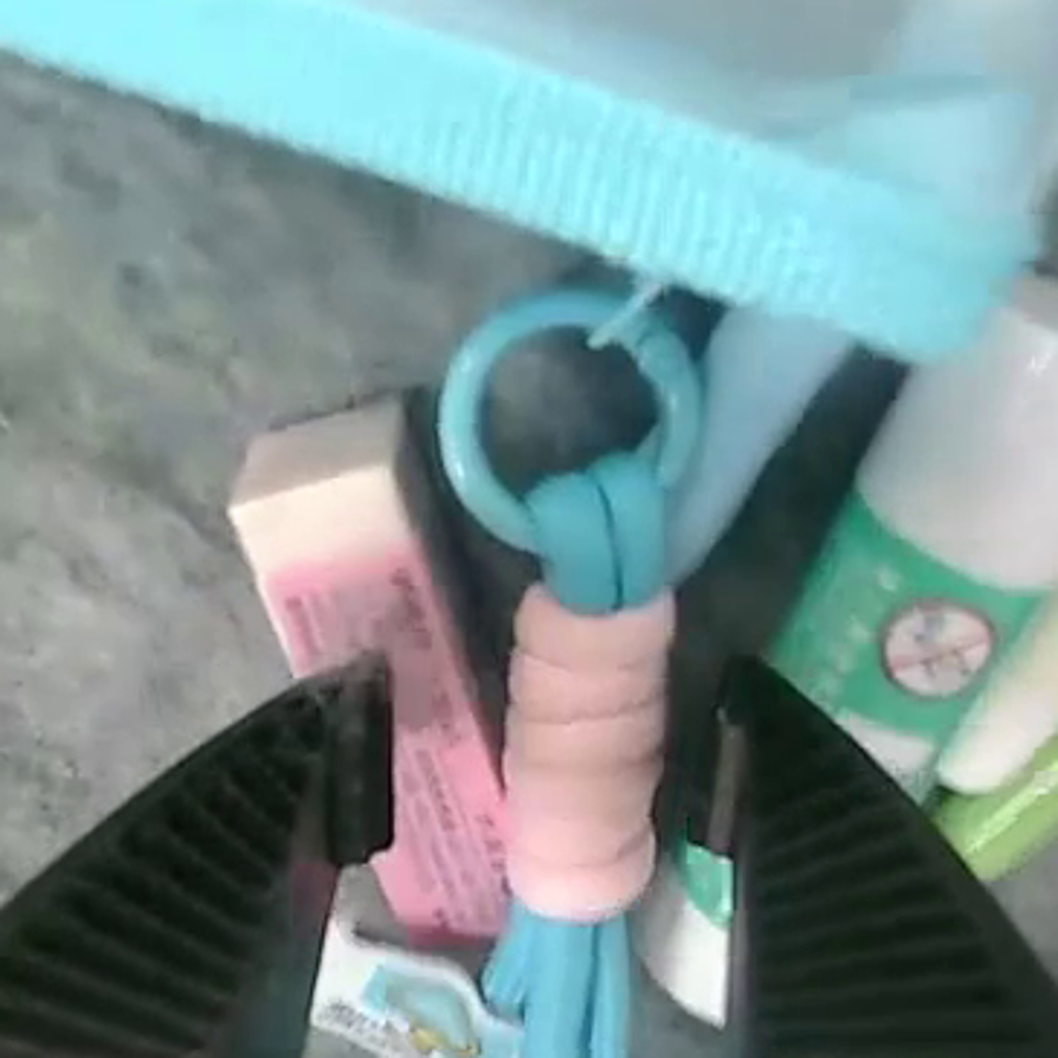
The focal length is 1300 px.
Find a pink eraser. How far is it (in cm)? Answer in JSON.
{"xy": [334, 494], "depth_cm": 12.5}
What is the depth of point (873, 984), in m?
0.089
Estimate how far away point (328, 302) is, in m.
0.136
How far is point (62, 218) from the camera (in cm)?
13.4
